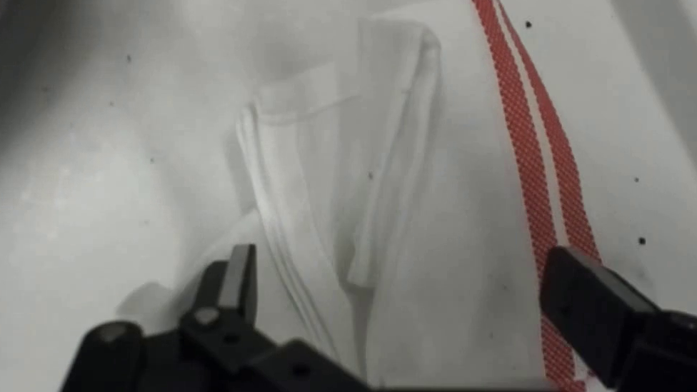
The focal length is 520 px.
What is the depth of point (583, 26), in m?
0.215
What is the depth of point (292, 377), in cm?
8.9
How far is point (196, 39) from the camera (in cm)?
19.4
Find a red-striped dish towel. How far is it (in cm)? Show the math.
Position in the image: (417, 176)
Edges: (351, 66), (514, 379)
Size in the image = √((514 − 351)² + (379 − 66)²) = 353 px
Physical size ≈ 12.5 cm
Distance from the camera = focal length × physical size ÷ size in the image = 520 × 12.5 ÷ 353 = 18.4 cm
